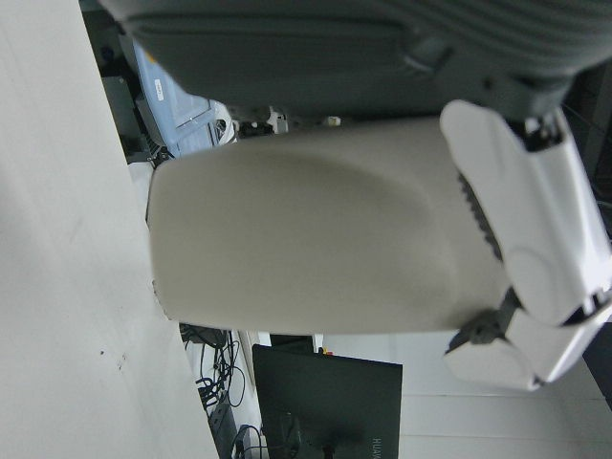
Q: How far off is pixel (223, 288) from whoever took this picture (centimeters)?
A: It's about 11.6 cm away.
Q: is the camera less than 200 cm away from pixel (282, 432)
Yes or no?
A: Yes.
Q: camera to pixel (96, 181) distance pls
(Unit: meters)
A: About 0.455 m from the camera.
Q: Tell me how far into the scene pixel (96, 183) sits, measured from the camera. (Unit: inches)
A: Depth: 17.9 in.
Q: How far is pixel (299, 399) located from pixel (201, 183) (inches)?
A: Around 37.4 in.
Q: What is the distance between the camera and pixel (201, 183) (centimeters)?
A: Maybe 12.0 cm.
